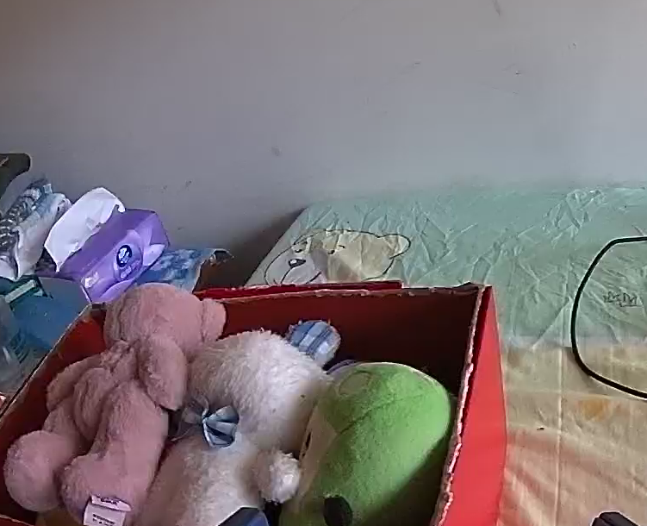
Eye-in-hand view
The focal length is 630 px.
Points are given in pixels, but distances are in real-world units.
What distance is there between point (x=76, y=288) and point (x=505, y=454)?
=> 542 mm.
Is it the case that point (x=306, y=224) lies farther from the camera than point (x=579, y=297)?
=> Yes.
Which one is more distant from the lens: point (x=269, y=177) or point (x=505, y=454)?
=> Point (x=269, y=177).
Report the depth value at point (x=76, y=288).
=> 728 mm.
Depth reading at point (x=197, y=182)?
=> 872 mm.
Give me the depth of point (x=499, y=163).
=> 713 mm.
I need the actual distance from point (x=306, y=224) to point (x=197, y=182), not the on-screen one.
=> 196 mm.
